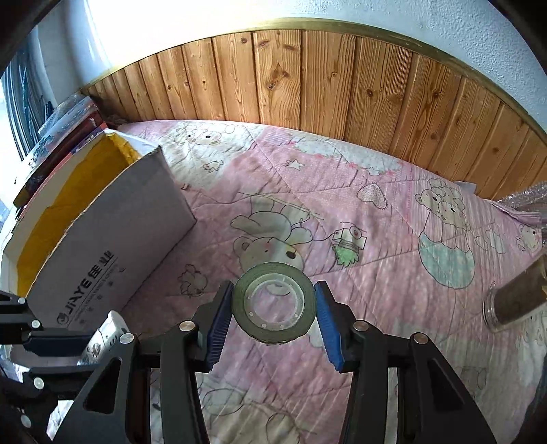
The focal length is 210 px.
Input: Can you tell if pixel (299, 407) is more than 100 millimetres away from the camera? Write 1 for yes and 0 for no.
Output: 1
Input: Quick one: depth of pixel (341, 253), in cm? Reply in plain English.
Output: The depth of pixel (341, 253) is 22.3 centimetres.
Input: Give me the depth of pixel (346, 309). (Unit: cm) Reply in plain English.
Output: From where the picture was taken, pixel (346, 309) is about 9.0 centimetres away.
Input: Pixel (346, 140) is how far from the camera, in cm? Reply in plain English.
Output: Pixel (346, 140) lies at roughly 35.9 centimetres from the camera.
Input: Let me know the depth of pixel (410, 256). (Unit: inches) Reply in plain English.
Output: The camera is separated from pixel (410, 256) by 7.9 inches.
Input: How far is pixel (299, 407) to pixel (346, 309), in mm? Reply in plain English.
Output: The distance separating pixel (299, 407) and pixel (346, 309) is roughly 138 millimetres.
